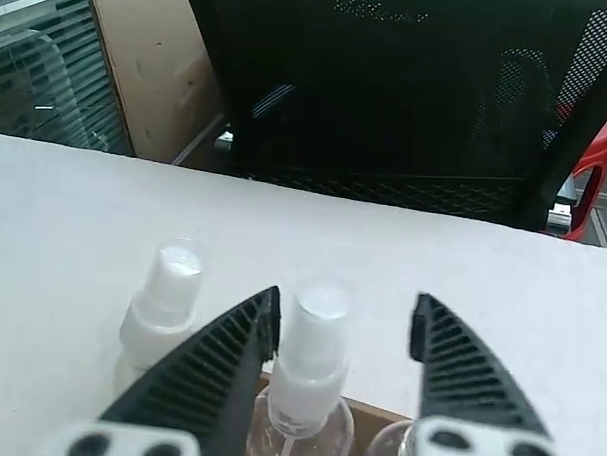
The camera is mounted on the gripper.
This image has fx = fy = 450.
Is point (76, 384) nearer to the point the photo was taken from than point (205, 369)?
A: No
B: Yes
A
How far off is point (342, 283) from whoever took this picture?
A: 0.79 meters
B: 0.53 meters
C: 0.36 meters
C
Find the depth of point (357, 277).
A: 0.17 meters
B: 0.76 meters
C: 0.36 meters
C
